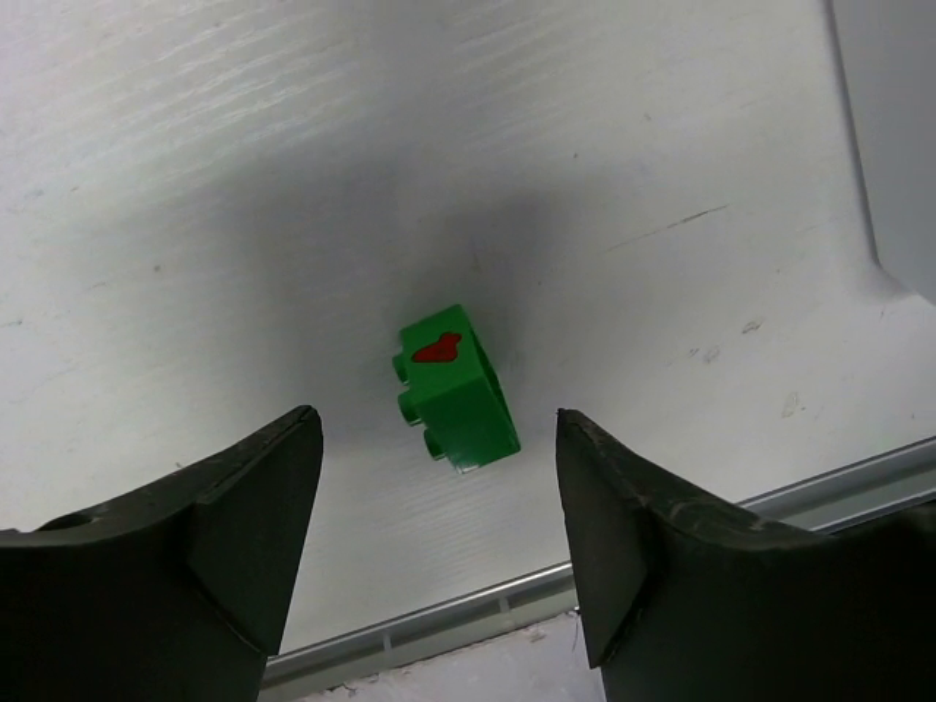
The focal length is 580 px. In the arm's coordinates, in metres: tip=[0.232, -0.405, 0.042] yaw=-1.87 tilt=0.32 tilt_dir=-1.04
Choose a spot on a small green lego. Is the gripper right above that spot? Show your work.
Small green lego: pixel (457, 386)
Where the gripper would land: (436, 421)
Error right in the picture ~ 0.004 m
Error up in the picture ~ 0.014 m
Picture right, in the arm's axes = (cos(yaw), sin(yaw)) = (cos(-1.87), sin(-1.87)) = (-0.295, -0.956)
Picture up, in the arm's axes = (-sin(yaw), cos(yaw)) = (0.956, -0.295)
Move = error right * picture right + error up * picture up = 0.004 * (-0.295, -0.956) + 0.014 * (0.956, -0.295) = (0.012, -0.008) m
Goal = tip + move = (0.232, -0.405) + (0.012, -0.008) = (0.244, -0.413) m
Length of the move = sqrt(0.012**2 + (-0.008)**2) = 0.014 m
Lined up (within 0.02 m)? 0.014 < 0.02, so yes
